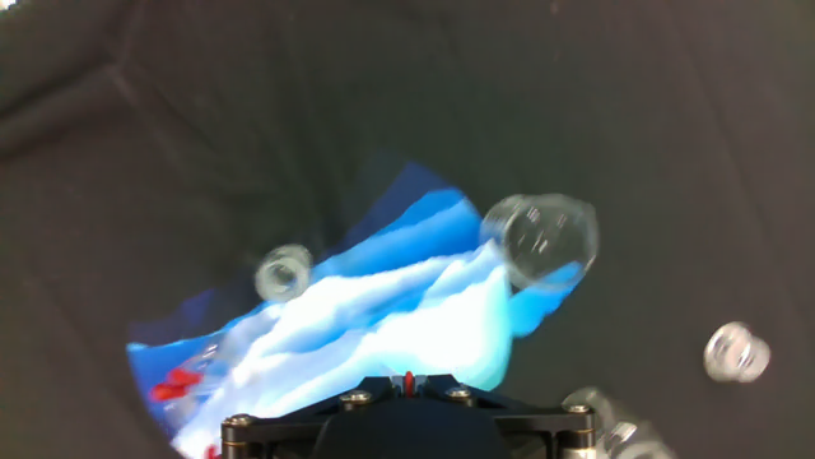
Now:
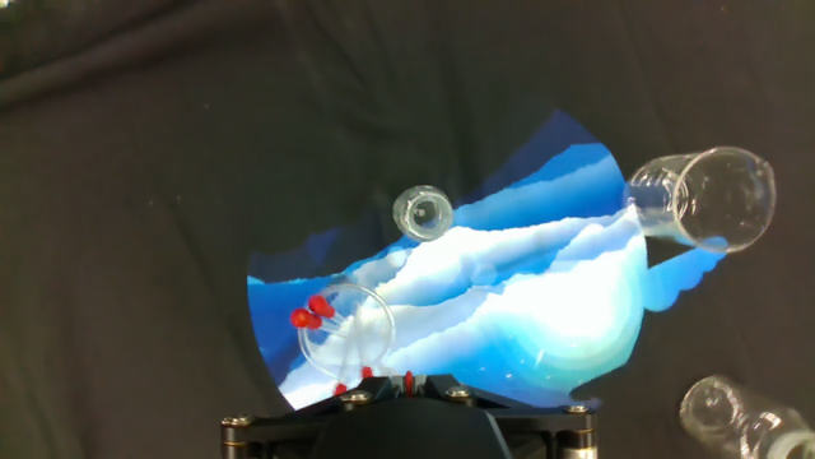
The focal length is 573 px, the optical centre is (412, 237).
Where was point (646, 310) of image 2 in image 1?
[513, 336]
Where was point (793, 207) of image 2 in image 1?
[642, 227]
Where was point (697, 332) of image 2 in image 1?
[562, 349]
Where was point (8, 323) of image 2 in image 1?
out of view
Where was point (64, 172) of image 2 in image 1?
out of view
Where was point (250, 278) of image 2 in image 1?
[130, 345]
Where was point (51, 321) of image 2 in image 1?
out of view
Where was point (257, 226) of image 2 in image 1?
[133, 296]
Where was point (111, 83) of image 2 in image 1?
out of view
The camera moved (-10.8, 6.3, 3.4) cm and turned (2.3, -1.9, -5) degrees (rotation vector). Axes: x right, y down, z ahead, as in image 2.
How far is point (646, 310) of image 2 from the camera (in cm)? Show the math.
Same point in image 1: (513, 336)
Lens distortion: small
With the camera's turn undone = (513, 336) rotated by (-2.3, 1.9, 5) degrees = (523, 370)
Parallax in x = 523 - 646 = -123 px
Pixels from centre = 523 - 412 = 111 px
Depth = (focal length × move right - pixels from centre × move ahead) / parallax = (573 × (-10.8) - 111 × 3.4) / (-123) = (-6188.4 - 377.4) / (-123) = -6565.8 / (-123) = 53.4 cm
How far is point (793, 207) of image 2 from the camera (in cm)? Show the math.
Same point in image 1: (642, 227)
Lens distortion: small
With the camera's turn undone = (642, 227) rotated by (-2.3, 1.9, 5) degrees = (664, 271)
Parallax in x = 664 - 793 = -129 px
Pixels from centre = 664 - 412 = 252 px
Depth = (focal length × move right - pixels from centre × move ahead) / parallax = (573 × (-10.8) - 252 × 3.4) / (-129) = (-6188.4 - 856.8) / (-129) = -7045.2 / (-129) = 54.6 cm
